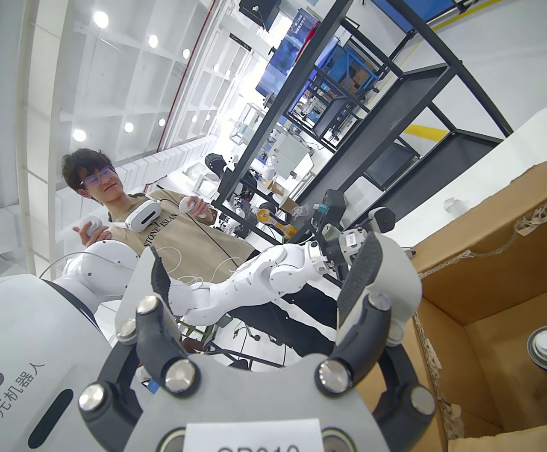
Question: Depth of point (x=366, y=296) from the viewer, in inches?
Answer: Around 2.9 inches.

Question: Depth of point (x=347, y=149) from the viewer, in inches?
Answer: Around 33.4 inches.

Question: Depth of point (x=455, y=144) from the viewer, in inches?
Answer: Around 32.3 inches.

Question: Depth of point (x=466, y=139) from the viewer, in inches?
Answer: Around 30.9 inches.

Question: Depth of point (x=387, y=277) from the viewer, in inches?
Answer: Around 3.0 inches.

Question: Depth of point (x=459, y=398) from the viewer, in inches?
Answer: Around 7.8 inches.

